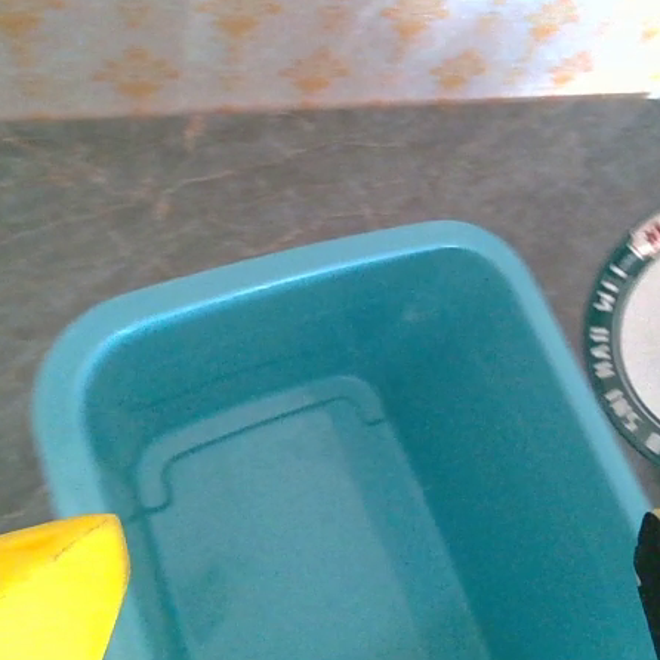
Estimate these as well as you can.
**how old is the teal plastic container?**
can't tell from a photo

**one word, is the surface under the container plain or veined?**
Veined

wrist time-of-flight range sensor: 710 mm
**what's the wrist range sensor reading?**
The wrist range sensor reads 710 mm.

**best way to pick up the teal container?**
Grip it firmly by the rim and lift it level.

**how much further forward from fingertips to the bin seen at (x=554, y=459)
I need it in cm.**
16.8 centimetres

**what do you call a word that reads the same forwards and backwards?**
a palindrome

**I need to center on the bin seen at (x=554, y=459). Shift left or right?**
right

